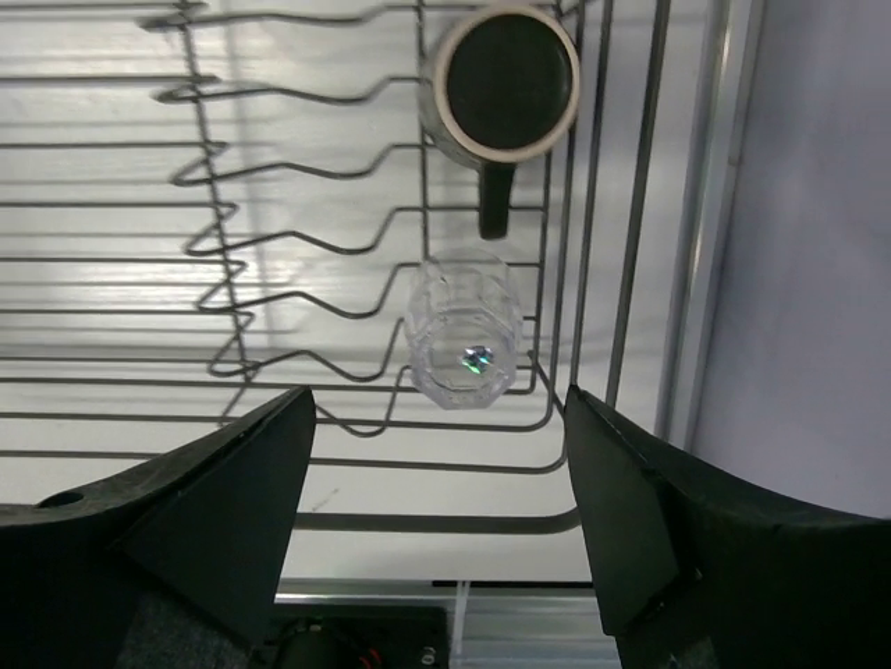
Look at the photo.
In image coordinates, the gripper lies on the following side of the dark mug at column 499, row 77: left.
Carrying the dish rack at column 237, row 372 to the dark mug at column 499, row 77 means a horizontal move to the right in the frame.
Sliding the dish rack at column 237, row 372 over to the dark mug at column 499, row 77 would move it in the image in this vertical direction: up.
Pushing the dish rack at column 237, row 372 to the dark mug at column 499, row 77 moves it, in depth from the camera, closer
